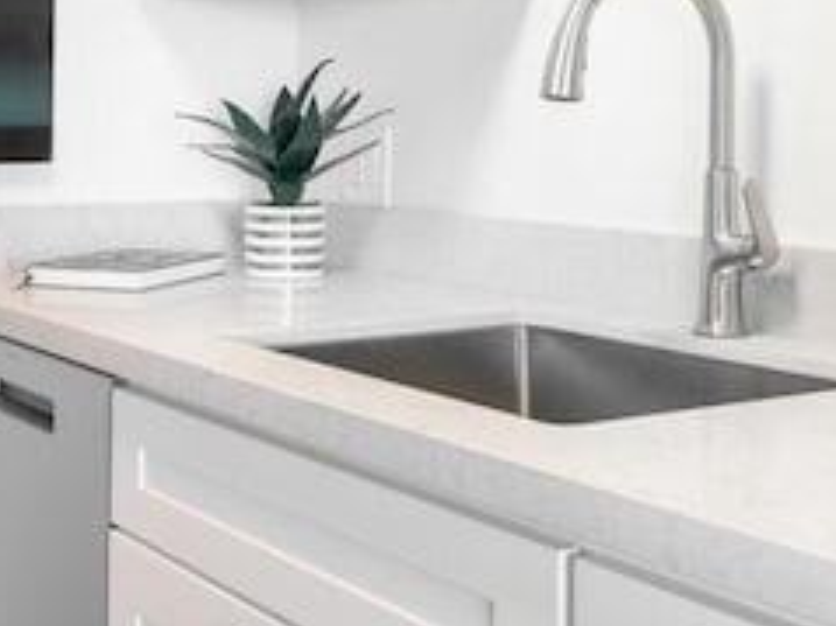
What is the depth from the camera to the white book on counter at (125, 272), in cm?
202.8
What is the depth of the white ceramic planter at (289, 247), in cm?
224.2
